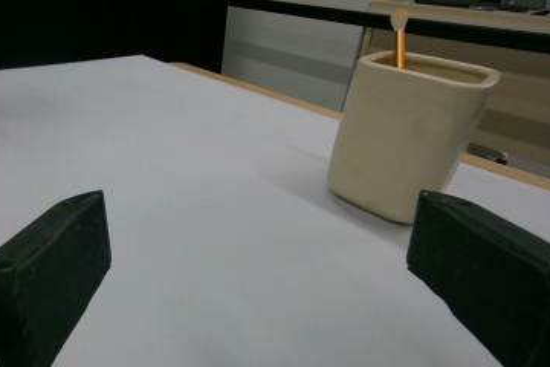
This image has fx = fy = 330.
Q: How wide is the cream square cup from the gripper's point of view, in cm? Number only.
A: 8.2
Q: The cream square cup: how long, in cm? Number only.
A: 12.8
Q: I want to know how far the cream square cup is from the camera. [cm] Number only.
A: 20.7
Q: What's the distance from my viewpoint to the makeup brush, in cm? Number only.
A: 25.7
